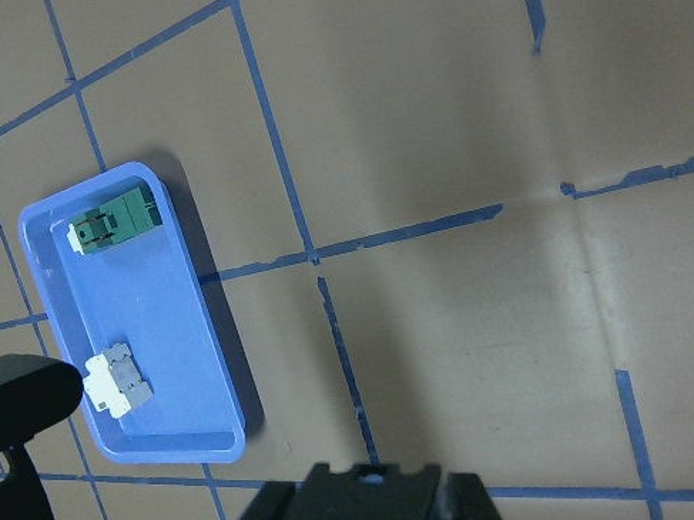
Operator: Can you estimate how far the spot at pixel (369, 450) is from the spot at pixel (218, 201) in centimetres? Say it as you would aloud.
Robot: Twenty-eight centimetres.
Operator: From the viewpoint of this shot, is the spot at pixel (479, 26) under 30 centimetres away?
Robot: No.
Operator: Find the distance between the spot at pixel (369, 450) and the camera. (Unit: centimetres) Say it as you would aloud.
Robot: Sixty-four centimetres.
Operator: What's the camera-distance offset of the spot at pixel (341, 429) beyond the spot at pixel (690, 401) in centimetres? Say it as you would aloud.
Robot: Seventeen centimetres.
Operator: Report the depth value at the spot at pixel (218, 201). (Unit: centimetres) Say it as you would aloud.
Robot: Sixty-five centimetres.
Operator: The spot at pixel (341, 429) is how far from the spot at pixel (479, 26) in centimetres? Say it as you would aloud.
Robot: Thirty-eight centimetres.
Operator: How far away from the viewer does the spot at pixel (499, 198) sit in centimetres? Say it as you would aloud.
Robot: Fifty-one centimetres.
